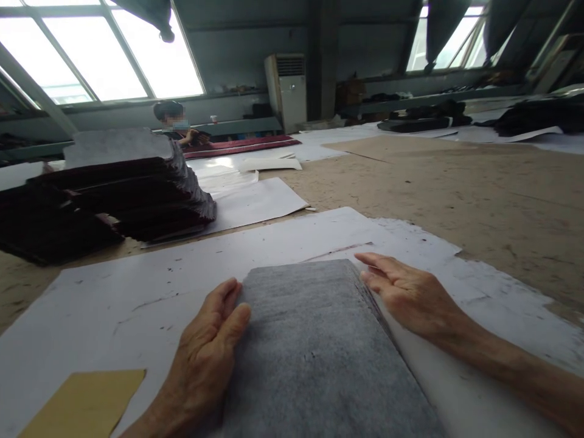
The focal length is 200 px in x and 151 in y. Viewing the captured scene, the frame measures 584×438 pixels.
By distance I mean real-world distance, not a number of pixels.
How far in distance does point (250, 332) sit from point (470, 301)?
25.1 centimetres

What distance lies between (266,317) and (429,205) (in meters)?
0.425

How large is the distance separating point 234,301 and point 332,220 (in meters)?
0.269

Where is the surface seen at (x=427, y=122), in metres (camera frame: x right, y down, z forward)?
(0.762, -0.726, 1.150)

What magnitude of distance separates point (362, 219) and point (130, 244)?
49.8 centimetres

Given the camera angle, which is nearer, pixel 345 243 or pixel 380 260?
pixel 380 260

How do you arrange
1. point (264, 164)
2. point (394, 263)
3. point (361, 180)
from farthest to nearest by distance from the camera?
point (264, 164), point (361, 180), point (394, 263)

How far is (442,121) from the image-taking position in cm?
113.2

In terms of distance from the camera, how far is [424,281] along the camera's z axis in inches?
7.41

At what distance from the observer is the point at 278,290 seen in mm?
258

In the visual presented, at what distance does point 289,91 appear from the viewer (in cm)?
346.9

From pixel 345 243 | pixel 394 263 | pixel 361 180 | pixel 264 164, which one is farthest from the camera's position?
pixel 264 164

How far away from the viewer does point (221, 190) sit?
61.9cm

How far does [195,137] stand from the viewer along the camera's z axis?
4.484 ft

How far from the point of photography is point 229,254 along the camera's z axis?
0.348 metres

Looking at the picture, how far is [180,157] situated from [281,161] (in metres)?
0.505

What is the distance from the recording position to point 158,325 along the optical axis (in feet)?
0.768

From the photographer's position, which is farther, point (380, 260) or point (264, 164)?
point (264, 164)

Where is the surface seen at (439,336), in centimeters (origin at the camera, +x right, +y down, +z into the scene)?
(11.7, 12.4, 16.2)

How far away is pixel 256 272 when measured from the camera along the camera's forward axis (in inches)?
11.81

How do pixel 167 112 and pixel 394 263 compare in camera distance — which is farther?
pixel 167 112

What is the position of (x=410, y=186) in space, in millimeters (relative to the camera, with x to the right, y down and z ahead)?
(307, -114, 527)

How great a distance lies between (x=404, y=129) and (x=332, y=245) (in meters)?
1.218
